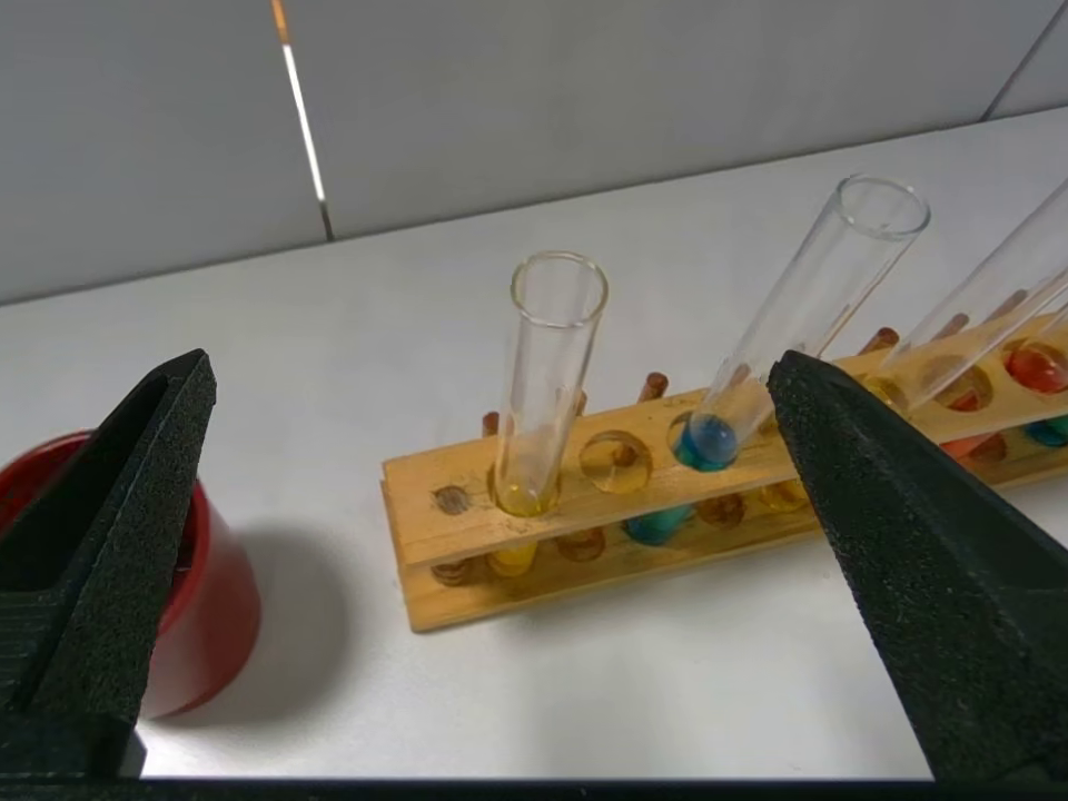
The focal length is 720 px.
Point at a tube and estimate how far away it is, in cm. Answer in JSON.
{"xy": [872, 218], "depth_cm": 14.8}
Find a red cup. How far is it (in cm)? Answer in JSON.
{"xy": [210, 619], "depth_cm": 23.1}
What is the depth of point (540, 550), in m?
0.292
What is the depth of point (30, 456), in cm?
23.5
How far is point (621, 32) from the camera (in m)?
0.339
